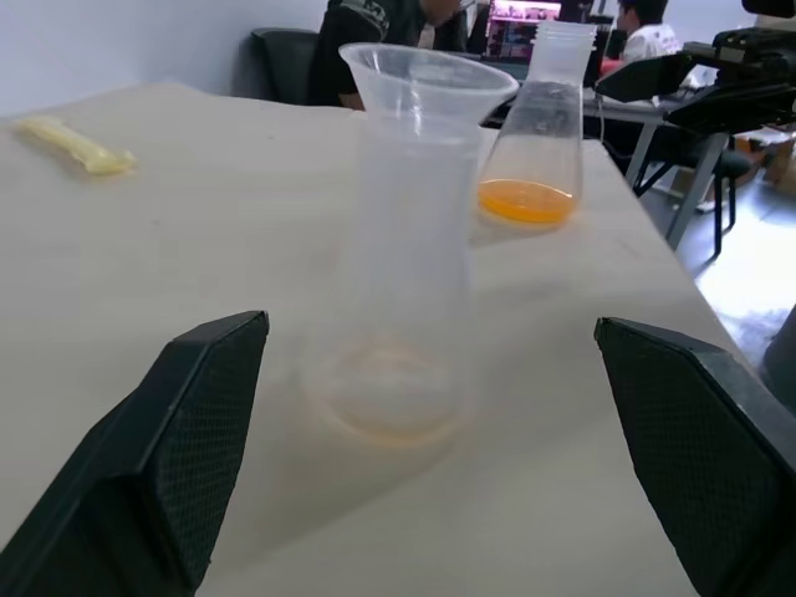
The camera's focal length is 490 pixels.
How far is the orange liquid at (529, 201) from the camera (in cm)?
42.4
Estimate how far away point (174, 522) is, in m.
0.061
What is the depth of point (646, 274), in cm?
36.4
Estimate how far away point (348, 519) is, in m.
0.163
